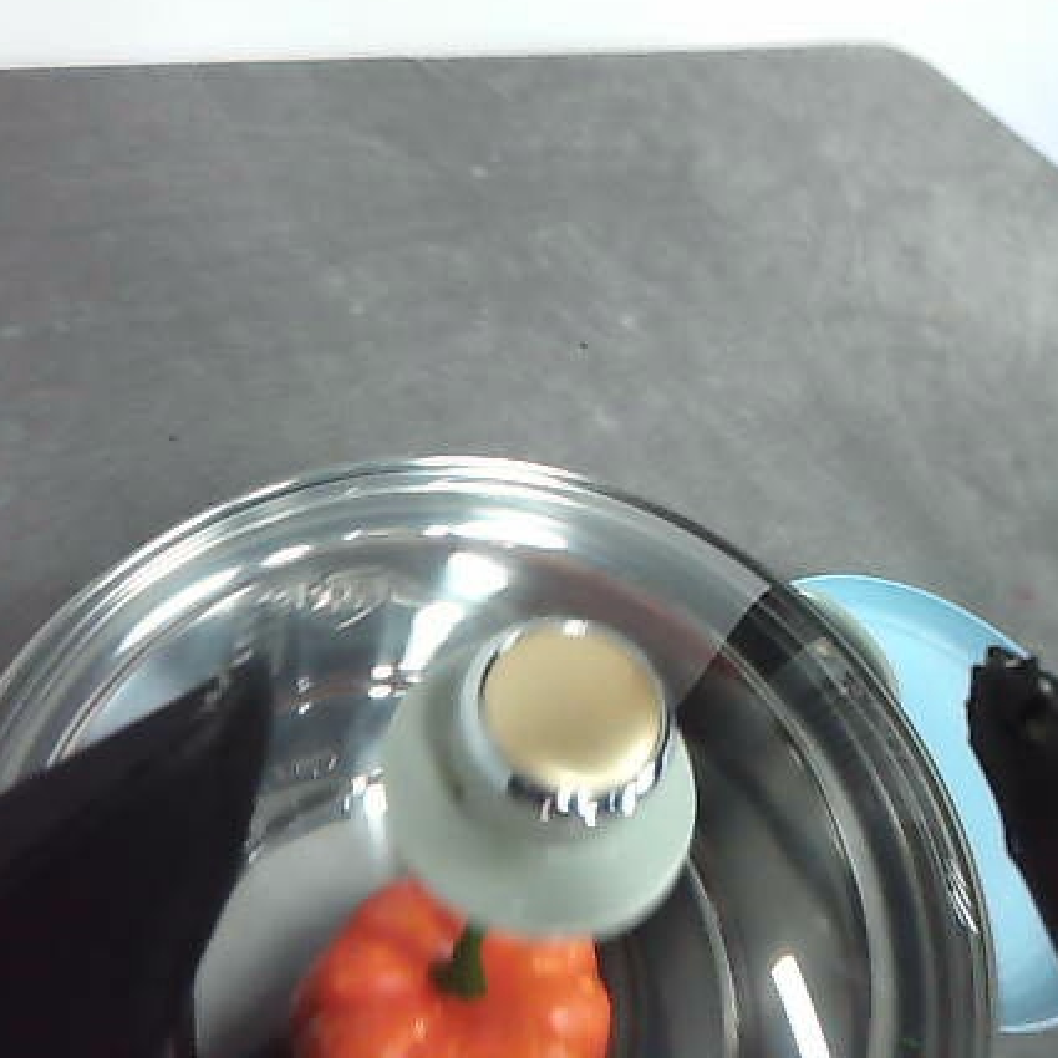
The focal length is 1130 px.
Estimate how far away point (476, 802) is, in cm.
22.6
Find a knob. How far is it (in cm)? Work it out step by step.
Position in the image: (548, 740)
Endpoints: (533, 621), (544, 935)
Size in pixels = √((544 − 533)² + (935 − 621)²) = 314 px
Physical size ≈ 6.2 cm
Depth = focal length × physical size / size in pixels = 1130 × 6.2 / 314 = 22.3 cm
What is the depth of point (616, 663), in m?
0.241
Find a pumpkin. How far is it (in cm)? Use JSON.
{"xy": [454, 997], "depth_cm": 28.5}
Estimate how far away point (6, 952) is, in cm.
8.2
